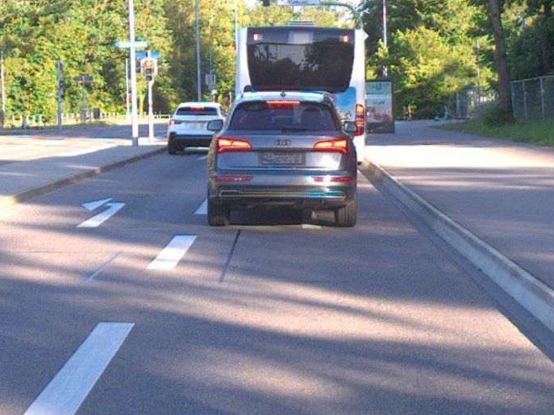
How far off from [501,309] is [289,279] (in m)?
2.30

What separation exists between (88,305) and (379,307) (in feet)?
7.29

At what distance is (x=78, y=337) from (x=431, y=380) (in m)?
2.55

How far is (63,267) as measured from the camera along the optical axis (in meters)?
12.3

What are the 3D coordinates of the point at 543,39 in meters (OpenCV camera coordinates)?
(13.61, -8.13, 65.84)

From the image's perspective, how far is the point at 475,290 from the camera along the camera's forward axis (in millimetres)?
10898

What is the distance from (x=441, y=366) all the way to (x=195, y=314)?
2.49m

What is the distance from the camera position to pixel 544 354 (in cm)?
817

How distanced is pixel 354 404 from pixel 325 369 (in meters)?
0.77

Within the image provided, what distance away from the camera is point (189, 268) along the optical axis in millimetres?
12264

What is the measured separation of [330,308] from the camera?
993 centimetres

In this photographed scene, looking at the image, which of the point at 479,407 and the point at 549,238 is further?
the point at 549,238

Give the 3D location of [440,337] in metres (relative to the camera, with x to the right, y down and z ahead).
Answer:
(1.10, 0.83, 8.78)

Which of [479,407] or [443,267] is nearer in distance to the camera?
[479,407]

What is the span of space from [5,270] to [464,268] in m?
4.29

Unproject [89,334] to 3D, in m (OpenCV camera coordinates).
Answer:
(-1.26, 0.81, 8.88)

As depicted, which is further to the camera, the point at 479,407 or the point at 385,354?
the point at 385,354

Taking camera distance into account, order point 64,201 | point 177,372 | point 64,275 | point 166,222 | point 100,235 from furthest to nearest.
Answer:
point 64,201 > point 166,222 > point 100,235 > point 64,275 > point 177,372

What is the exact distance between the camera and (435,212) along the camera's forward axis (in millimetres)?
17112

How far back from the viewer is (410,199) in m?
20.1

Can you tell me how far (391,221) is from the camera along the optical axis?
17229 millimetres

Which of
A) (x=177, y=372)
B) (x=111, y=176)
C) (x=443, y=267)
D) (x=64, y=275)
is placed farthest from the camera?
(x=111, y=176)

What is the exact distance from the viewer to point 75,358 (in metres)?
7.95
